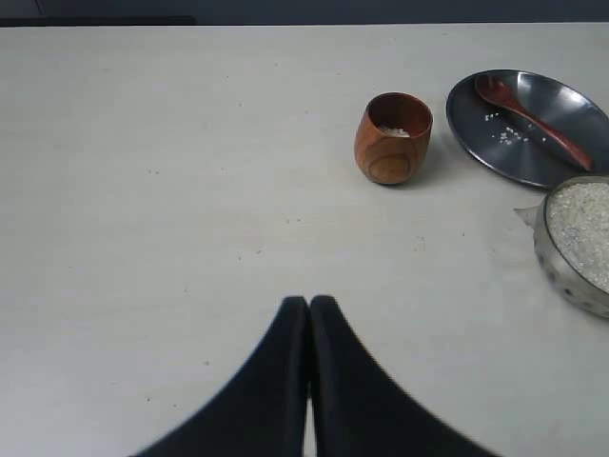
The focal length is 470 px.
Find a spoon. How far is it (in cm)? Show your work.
Pixel: (491, 88)
Edges: (476, 77), (593, 165)
Size in pixels = √((593 − 476)² + (165 − 77)²) = 146 px
Physical size ≈ 17.2 cm
Depth = focal length × physical size / size in pixels = 470 × 17.2 / 146 = 55.4 cm
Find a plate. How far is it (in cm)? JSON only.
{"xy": [493, 133], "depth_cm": 56.2}
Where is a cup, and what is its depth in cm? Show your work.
Pixel: (390, 156)
Edges: (382, 184), (402, 94)
Size in pixels = √((402 − 382)² + (184 − 94)²) = 92 px
Physical size ≈ 9.4 cm
Depth = focal length × physical size / size in pixels = 470 × 9.4 / 92 = 48.0 cm
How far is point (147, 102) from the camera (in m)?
0.558
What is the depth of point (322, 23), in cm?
83.5
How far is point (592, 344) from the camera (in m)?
0.412
